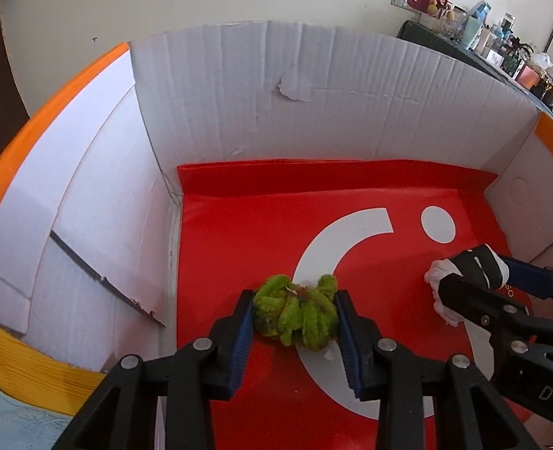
pixel (483, 394) depth = 4 centimeters
pixel (139, 213) distance from viewpoint = 10 centimeters
est. distance pixel (140, 363) to pixel (234, 62) = 12 centimeters
depth to pixel (416, 141) = 14 centimeters
camera range to pixel (140, 363) = 6 centimeters
pixel (492, 312) → pixel (416, 141) length = 11 centimeters
measured depth of pixel (234, 62) = 10 centimeters
